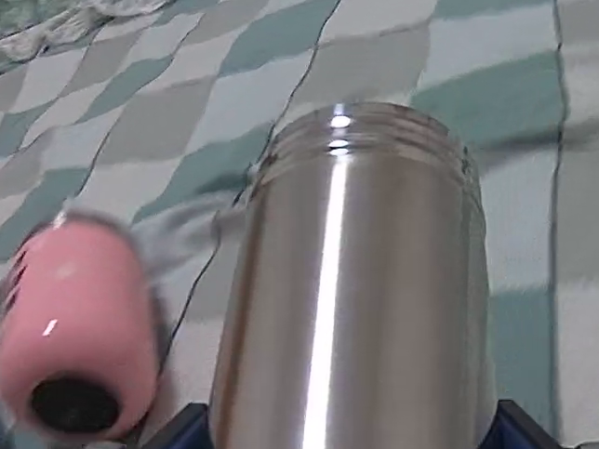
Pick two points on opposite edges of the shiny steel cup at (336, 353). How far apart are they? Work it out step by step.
Real span ≈ 5.1 cm
Edge pixels: (219, 353), (488, 353)
Span in pixels = 488 - 219 = 269 px
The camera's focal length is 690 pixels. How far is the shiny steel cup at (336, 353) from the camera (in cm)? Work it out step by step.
Depth = focal length × real span / span in pixels = 690 × 5.1 / 269 = 13.1 cm
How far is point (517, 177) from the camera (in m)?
0.359
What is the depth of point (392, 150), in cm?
14.6
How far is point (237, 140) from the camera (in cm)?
49.3
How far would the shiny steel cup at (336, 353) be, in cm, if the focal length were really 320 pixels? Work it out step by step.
Depth = focal length × real span / span in pixels = 320 × 5.1 / 269 = 6.1 cm
